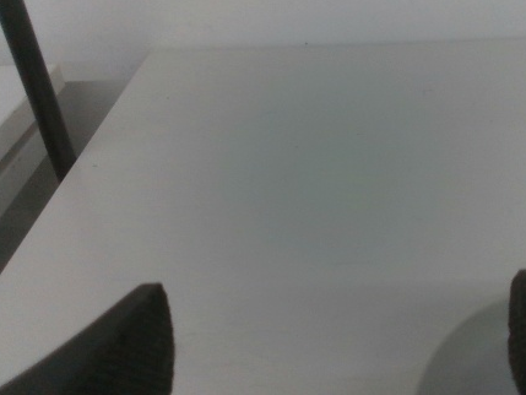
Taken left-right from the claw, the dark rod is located 21.7 centimetres to the left.
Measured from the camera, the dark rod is 41.4 centimetres away.
